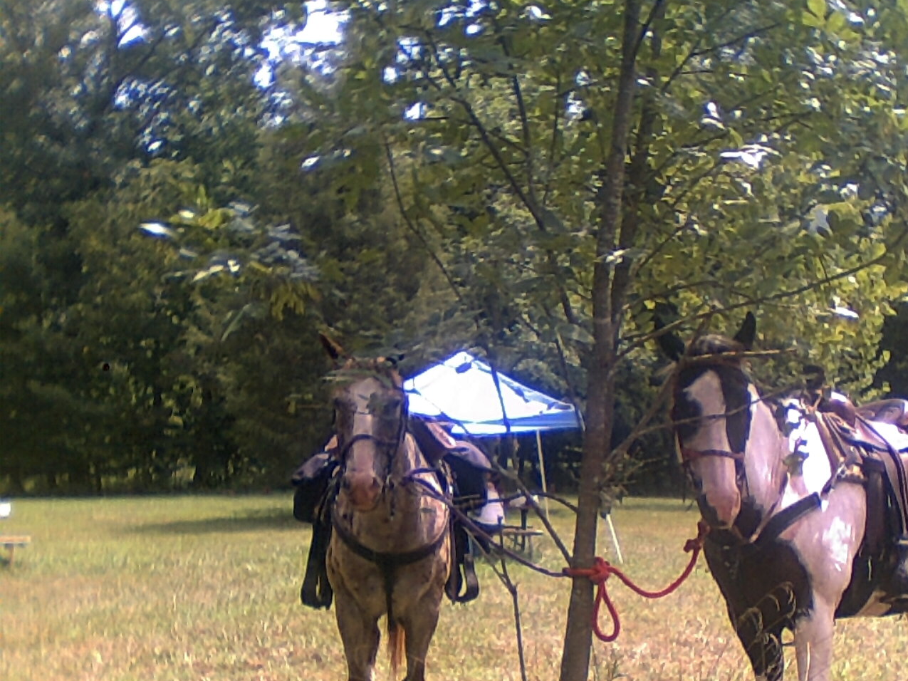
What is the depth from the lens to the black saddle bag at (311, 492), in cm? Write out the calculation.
Edge pixels: (323, 452), (295, 519)
Actual size parallel to the image plane: about 36.1 cm
Size in pixels = sqrt((323 - 295)^2 + (519 - 452)^2) = 73 px
Focal length: about 1230 px
Distance from the camera = focal length * actual size / size in pixels = 1230 * 36.1 / 73 = 608.3 cm
